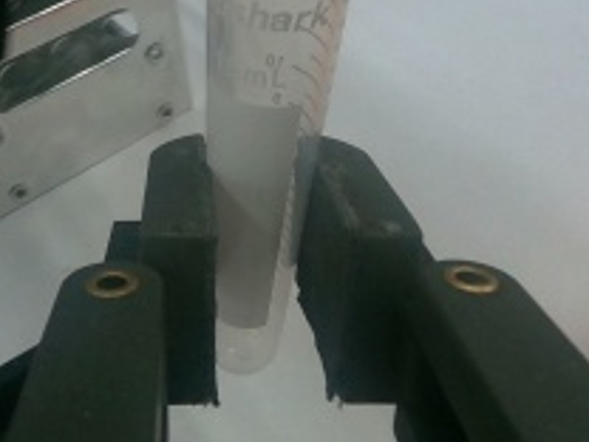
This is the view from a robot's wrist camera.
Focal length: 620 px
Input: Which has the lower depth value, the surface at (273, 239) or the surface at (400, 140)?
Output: surface at (273, 239)
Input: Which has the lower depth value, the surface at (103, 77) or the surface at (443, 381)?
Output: surface at (443, 381)
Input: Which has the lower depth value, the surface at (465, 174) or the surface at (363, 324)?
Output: surface at (363, 324)
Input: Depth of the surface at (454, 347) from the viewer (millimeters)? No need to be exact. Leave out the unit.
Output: 67
